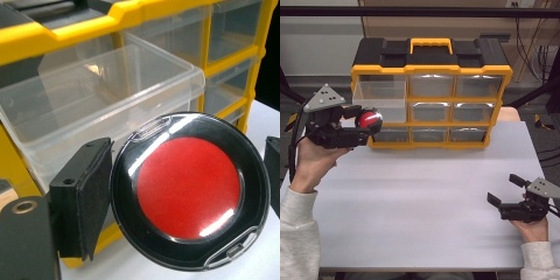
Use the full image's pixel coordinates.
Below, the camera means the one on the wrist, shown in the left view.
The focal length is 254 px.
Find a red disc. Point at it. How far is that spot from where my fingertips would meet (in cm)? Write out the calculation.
Where the fingertips would meet: pixel (182, 156), depth ≈ 11.4 cm
Red disc: pixel (189, 189), depth ≈ 8.0 cm
Ahead = object depth - fingertip depth = 8.0 - 11.4 = -3.4 cm
Right of the fingertips ≈ -0.1 cm
Down from the fingertips ≈ 0.8 cm
Distance = sqrt(ahead^2 + right^2 + down^2) = sqrt((-3.4)^2 + (-0.1)^2 + 0.8^2) = 3.5 cm
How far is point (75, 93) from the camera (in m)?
0.200
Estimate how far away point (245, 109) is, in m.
0.469
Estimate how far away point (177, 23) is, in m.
0.259
